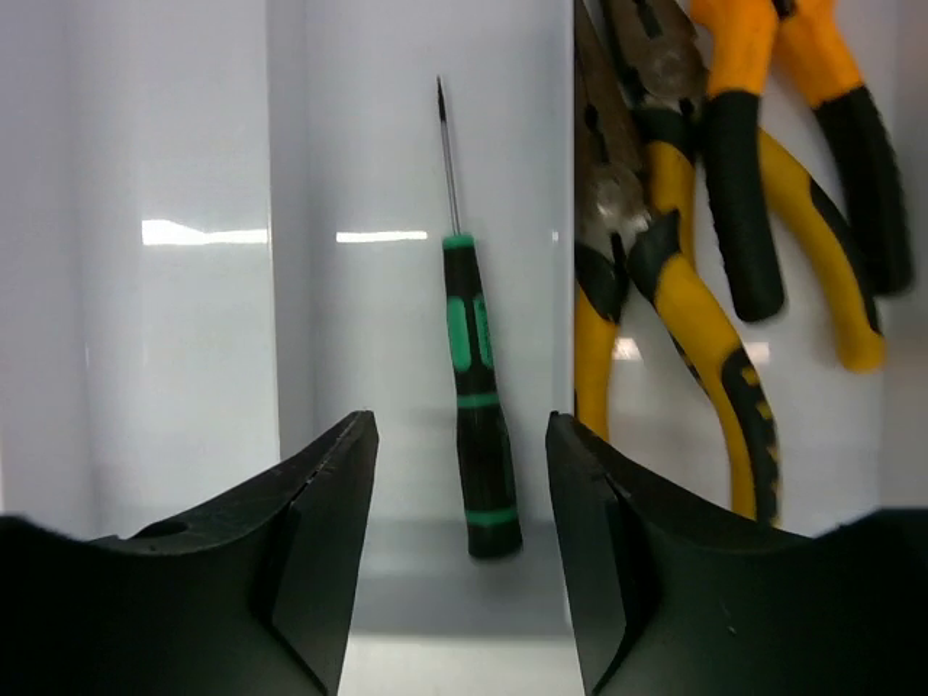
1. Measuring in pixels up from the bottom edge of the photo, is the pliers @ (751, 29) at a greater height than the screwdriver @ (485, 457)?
yes
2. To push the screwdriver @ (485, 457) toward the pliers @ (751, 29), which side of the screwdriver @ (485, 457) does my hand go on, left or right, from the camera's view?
left
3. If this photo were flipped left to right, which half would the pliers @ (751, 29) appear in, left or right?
left
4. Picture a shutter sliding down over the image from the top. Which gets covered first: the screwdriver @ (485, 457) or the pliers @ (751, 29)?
the pliers
